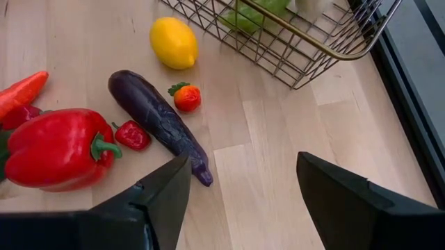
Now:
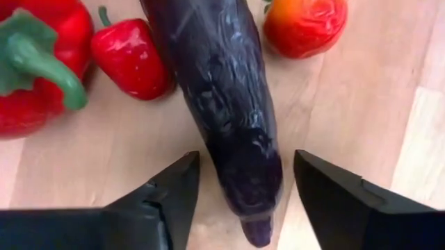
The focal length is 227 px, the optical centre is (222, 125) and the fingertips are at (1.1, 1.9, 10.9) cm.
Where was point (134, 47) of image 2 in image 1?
[132, 130]
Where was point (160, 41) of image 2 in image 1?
[141, 123]
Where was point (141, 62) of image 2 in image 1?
[135, 135]
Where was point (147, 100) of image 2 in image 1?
[141, 149]
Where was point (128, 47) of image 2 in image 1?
[130, 131]
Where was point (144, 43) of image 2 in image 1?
[135, 127]
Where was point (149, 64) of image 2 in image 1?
[139, 134]
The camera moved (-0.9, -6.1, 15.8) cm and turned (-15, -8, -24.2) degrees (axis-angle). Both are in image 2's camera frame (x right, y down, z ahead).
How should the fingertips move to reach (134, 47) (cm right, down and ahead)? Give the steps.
Match in image 1: (132, 130)
Lens distortion: small
Corrected for the turn = (132, 130) rotated by (15, 8, 24.2) degrees = (181, 41)
Parallax in x = 181 - 134 = 47 px
Pixels from centre = 181 - 222 = -41 px
Depth = (focal length * move right - pixels from centre * move ahead) / parallax = (227 * (-0.9) - (-41) * 15.8) / 47 = (-204.3 - (-647.8)) / 47 = 443.5 / 47 = 9.4 cm
Right of the camera = (x - centre x) * depth / focal length = (134 - 222) * 9.4 / 227 = -3.6 cm
Down from the camera = (y - centre y) * depth / focal length = (47 - 125) * 9.4 / 227 = -3.2 cm
From the fingertips = (right, down, depth) - fingertips = (-3.6, -3.2, 9.4) - (1.1, 1.9, 10.9) = (-4.7, -5.1, -1.5) cm
Would closing now pinch that exact spot? no
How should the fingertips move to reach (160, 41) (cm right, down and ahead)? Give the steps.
Match in image 1: (141, 123)
Lens distortion: small, but the shift is too small to rely on once the turn is undone
Depth by eye ~ 9.0 cm
Right of the camera = (x - centre x) * depth / focal length = (160 - 222) * 9.0 / 227 = -2.5 cm
Down from the camera = (y - centre y) * depth / focal length = (41 - 125) * 9.0 / 227 = -3.3 cm
From the fingertips = (right, down, depth) - fingertips = (-2.5, -3.3, 9.0) - (1.1, 1.9, 10.9) = (-3.6, -5.2, -1.9) cm
Would closing now pinch that exact spot? no
